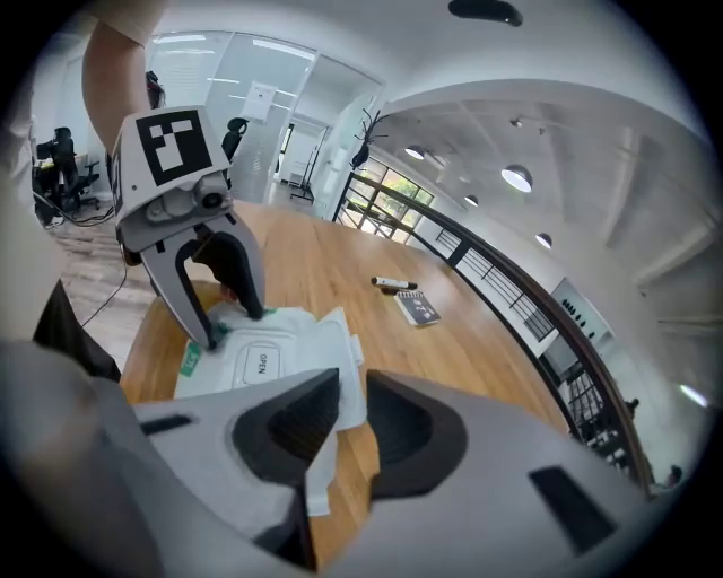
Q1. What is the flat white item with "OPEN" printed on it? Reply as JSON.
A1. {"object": "package with a resealable lid"}

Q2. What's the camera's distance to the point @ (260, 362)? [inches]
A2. 4.8in

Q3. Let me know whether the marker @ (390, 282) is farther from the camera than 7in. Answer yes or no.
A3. yes

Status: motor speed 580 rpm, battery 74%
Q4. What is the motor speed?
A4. 580 rpm

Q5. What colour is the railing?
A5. Dark brown or black

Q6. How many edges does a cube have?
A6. A cube has 12 edges.

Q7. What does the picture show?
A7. A fisheye view from a gripper shows a second hand-held gripper touching a white package on a wooden table, in a bright office with glass walls and a railing.

